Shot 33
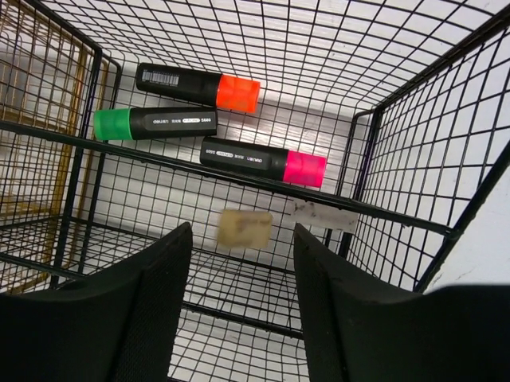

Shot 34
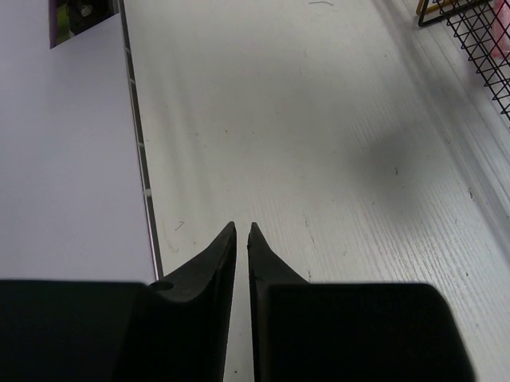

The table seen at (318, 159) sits 12.0 in from the camera.
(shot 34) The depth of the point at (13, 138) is 17.3 in.
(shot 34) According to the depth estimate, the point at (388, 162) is 11.2 in from the camera.
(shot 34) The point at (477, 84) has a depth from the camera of 11.0 in.
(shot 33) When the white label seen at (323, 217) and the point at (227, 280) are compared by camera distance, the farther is the point at (227, 280).
